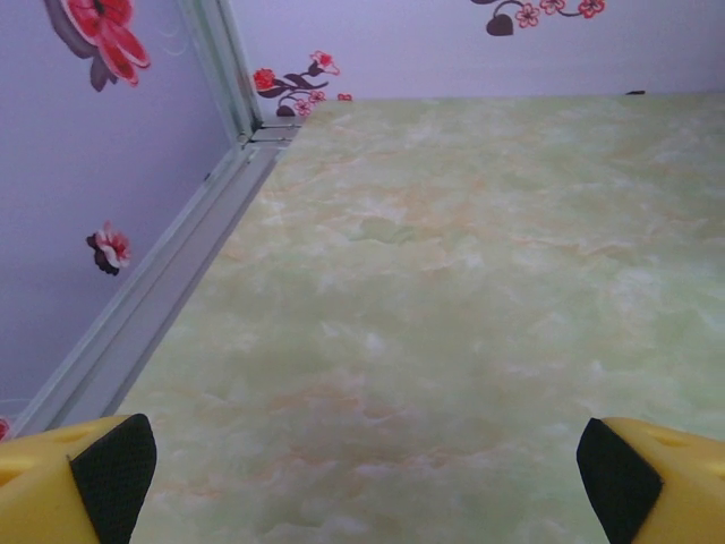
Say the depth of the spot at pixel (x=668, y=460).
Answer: Roughly 7 cm.
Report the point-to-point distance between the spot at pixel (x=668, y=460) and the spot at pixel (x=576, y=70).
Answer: Roughly 43 cm.
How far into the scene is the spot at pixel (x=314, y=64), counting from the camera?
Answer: Roughly 47 cm.
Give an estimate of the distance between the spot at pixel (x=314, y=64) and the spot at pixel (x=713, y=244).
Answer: Roughly 39 cm.
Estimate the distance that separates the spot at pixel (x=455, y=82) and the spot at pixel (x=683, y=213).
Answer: Roughly 25 cm.
